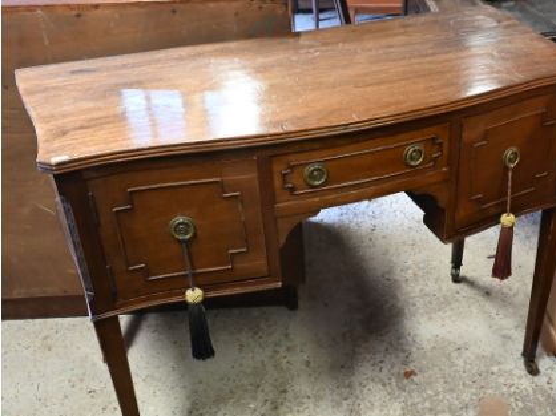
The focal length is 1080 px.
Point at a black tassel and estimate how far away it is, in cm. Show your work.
Pixel: (198, 324)
Endpoints: (193, 287), (204, 359)
Span in the image = √((204 - 193)² + (359 - 287)²) = 73 px
Physical span ≈ 13.4 cm
Distance from the camera = focal length · physical span / span in the image = 1080 · 13.4 / 73 = 198.2 cm
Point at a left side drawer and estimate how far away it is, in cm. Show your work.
Pixel: (168, 198)
Endpoints: (97, 225), (262, 222)
Span in the image = √((262 - 97)² + (225 - 222)²) = 165 px
Physical span ≈ 28.8 cm
Distance from the camera = focal length · physical span / span in the image = 1080 · 28.8 / 165 = 188.5 cm
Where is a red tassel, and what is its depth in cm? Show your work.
Pixel: (504, 249)
Endpoints: (500, 279), (508, 213)
Span in the image = √((508 - 500)² + (279 - 213)²) = 66 px
Physical span ≈ 13.1 cm
Distance from the camera = focal length · physical span / span in the image = 1080 · 13.1 / 66 = 214.4 cm
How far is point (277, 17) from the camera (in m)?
2.274
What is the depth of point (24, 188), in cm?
247.2
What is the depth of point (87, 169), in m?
1.781
